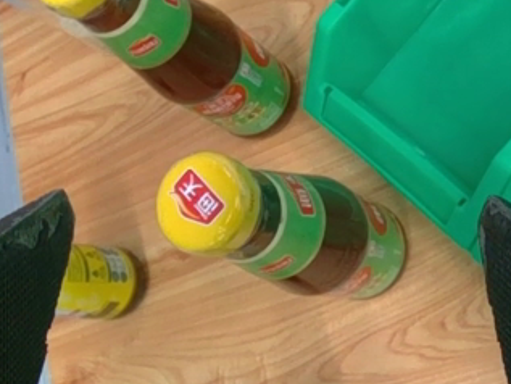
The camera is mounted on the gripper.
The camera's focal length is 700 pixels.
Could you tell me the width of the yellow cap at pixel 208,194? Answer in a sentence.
A grasp on the yellow cap at pixel 208,194 requires a jaw opening of about 0.033 m.

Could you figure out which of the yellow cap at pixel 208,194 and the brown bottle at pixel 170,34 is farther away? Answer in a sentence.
From the camera's viewpoint, the farther of the yellow cap at pixel 208,194 and the brown bottle at pixel 170,34 is the brown bottle.

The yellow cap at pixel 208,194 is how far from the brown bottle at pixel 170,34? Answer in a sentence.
From the brown bottle at pixel 170,34 to the yellow cap at pixel 208,194 it is 0.112 m.

